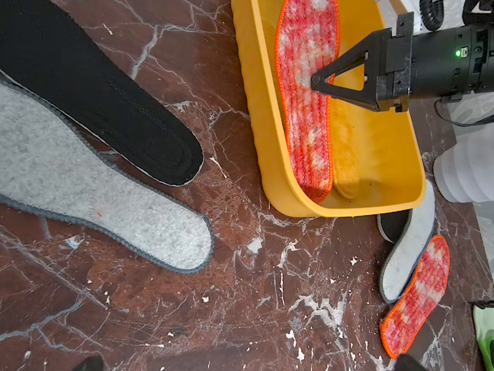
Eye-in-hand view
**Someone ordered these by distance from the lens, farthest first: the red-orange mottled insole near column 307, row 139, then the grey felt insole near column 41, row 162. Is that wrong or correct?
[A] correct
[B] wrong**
A

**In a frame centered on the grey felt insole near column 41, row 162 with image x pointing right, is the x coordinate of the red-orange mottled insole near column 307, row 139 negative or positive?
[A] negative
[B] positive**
B

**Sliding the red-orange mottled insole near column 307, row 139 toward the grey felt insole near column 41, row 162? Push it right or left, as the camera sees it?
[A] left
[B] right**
A

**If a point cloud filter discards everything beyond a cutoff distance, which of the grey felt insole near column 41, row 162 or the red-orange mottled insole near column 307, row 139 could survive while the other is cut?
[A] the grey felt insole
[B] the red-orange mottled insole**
A

